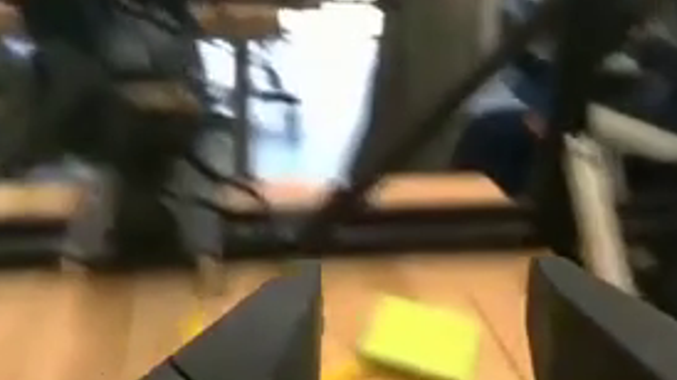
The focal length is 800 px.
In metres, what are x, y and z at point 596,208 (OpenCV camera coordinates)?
(0.216, 0.015, 0.669)

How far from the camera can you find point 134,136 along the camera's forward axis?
0.514 metres

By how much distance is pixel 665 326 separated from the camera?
8.2cm

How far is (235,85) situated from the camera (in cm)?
223.0

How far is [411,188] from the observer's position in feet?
2.665

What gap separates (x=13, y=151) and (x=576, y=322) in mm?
413

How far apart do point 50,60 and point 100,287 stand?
207 mm

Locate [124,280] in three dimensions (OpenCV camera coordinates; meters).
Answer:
(-0.170, 0.071, 0.642)

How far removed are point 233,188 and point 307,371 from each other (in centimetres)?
66.7

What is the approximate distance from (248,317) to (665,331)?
0.043 meters

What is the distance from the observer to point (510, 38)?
25.89 inches

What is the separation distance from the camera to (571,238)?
0.706 metres

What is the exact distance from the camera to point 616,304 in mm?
89

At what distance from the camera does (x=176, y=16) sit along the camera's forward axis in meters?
0.537

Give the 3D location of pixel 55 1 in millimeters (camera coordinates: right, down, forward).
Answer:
(-169, -113, 475)

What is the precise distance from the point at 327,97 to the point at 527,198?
281.6cm

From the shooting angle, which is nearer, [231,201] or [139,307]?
[139,307]

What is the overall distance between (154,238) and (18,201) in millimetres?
163

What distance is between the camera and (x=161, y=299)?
615 mm
